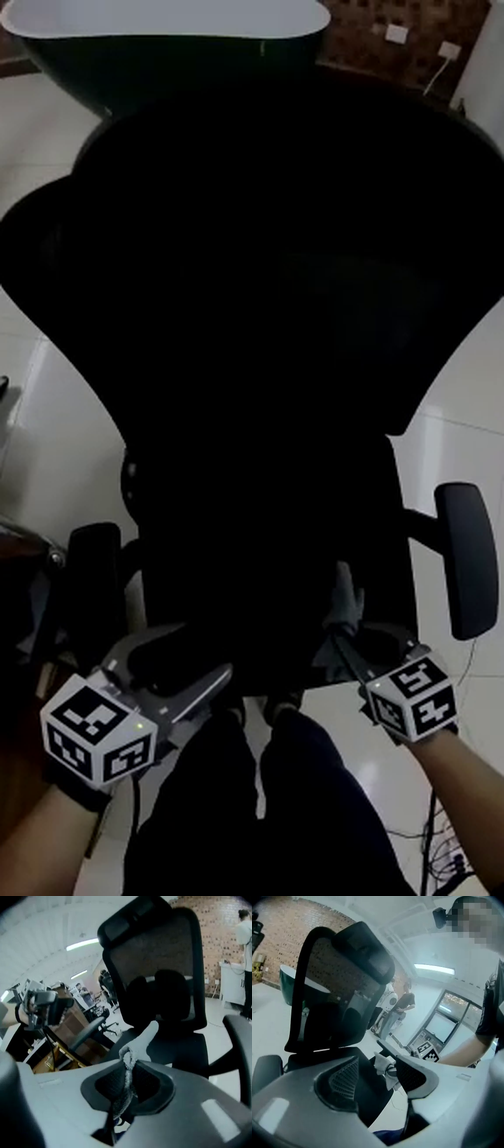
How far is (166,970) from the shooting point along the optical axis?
238 millimetres

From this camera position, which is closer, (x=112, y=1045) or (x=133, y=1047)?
(x=133, y=1047)

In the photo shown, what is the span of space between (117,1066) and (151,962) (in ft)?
1.22

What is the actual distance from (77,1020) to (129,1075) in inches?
26.44

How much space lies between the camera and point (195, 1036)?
274 mm

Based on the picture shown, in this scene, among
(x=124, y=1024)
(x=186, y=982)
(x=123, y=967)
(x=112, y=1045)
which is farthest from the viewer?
(x=124, y=1024)

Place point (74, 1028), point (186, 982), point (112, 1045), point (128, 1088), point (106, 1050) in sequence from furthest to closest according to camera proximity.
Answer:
point (106, 1050), point (74, 1028), point (112, 1045), point (186, 982), point (128, 1088)

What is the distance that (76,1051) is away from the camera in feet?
2.07

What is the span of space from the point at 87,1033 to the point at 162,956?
48.5 centimetres

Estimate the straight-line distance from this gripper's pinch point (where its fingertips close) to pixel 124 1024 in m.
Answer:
1.66

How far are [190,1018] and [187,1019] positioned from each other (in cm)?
1.8

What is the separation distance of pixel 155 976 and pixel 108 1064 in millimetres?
348

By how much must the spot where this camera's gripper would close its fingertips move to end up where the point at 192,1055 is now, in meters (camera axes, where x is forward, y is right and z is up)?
(0.114, 0.271, -0.083)

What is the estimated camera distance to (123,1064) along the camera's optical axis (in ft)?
0.31

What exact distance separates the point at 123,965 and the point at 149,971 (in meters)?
0.15

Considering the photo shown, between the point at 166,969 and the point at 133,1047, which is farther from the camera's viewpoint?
the point at 166,969

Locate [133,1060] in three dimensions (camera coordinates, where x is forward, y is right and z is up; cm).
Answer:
(9.6, 1.0, -5.4)

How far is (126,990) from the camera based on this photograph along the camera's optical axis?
413 millimetres

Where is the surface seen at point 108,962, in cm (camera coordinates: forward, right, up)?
(38.2, -11.5, 36.3)

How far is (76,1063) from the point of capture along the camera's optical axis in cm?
57.9

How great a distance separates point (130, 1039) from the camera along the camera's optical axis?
0.47 meters

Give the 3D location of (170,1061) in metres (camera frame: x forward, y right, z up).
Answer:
(0.254, 0.184, -0.165)

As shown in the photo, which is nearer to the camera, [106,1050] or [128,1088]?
[128,1088]

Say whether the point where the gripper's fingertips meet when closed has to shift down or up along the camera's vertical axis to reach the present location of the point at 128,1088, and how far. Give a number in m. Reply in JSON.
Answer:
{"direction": "down", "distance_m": 0.052}

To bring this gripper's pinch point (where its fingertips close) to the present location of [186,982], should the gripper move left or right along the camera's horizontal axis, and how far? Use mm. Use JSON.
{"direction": "right", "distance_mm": 226}

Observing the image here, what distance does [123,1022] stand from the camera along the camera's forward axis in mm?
1875

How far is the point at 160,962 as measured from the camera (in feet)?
0.78
